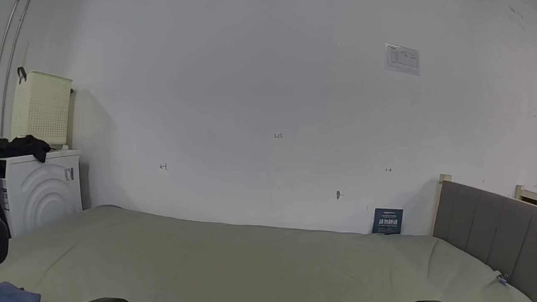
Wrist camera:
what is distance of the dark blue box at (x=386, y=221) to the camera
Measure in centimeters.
Approx. 121.8 centimetres
